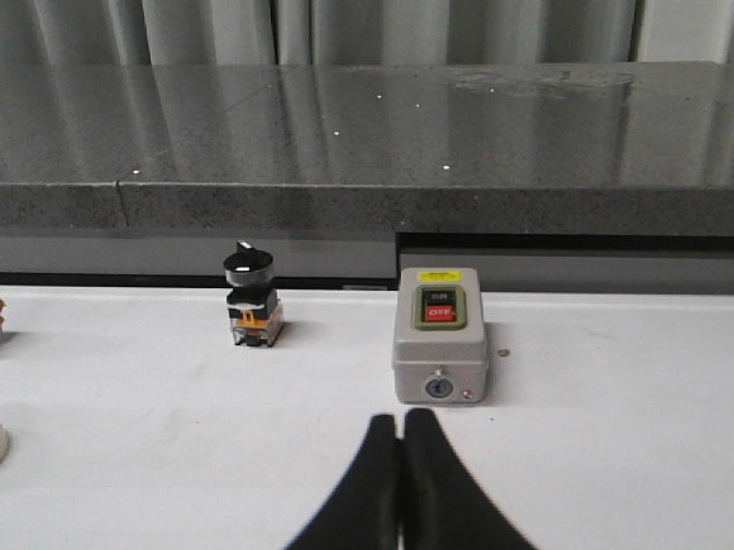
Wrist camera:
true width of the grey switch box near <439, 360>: 5.5 cm.
